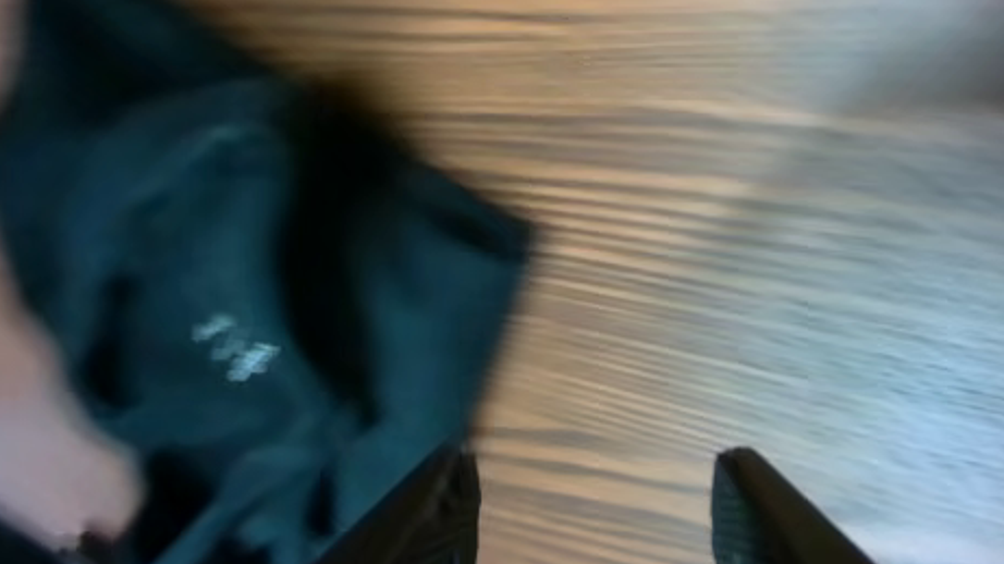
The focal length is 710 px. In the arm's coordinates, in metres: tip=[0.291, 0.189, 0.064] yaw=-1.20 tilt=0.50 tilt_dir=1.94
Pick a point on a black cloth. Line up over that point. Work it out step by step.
Black cloth: at (266, 277)
Going straight down, the gripper lands at: (754, 266)
Gap right in the image ≈ -0.116 m
Gap up in the image ≈ -0.017 m
Image right, in the arm's axes = (cos(yaw), sin(yaw)) = (cos(-1.20), sin(-1.20)) = (0.362, -0.932)
Image up, in the arm's axes = (-sin(yaw), cos(yaw)) = (0.932, 0.362)
Move = gap right × image right + gap up × image up = -0.116 × (0.362, -0.932) + (-0.017) × (0.932, 0.362) = (-0.058, 0.102) m
Target = tip + move = (0.291, 0.189) + (-0.058, 0.102) = (0.233, 0.291) m
Distance to move = √((-0.058)² + 0.102²) = 0.117 m
Already lined up (within 0.02 m)? 0.117 ≥ 0.02, so no
